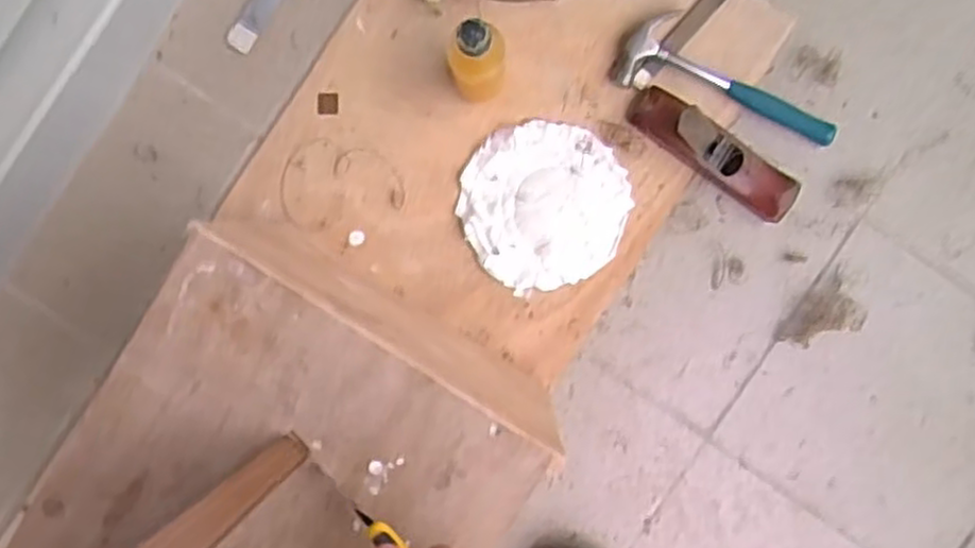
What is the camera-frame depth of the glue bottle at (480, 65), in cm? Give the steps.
Opposite edges: (476, 17), (476, 102)
Real size across the line of sight ≈ 8.4 cm
Apparent size = 102 − 17 = 85 px
Focal length ≈ 800 px
Depth = focal length × real size / apparent size = 800 × 8.4 / 85 = 79.1 cm
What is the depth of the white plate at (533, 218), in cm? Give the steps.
Opposite edges: (454, 205), (635, 205)
Real size across the line of sight ≈ 19.9 cm
Apparent size = 635 − 454 = 181 px
Depth = focal length × real size / apparent size = 800 × 19.9 / 181 = 88.0 cm
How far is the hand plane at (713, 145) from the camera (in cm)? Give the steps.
Opposite edges: (634, 95), (791, 207)
Real size across the line of sight ≈ 20.2 cm
Apparent size = √((791 − 634)² + (207 − 95)²) = 193 px
Depth = focal length × real size / apparent size = 800 × 20.2 / 193 = 83.7 cm
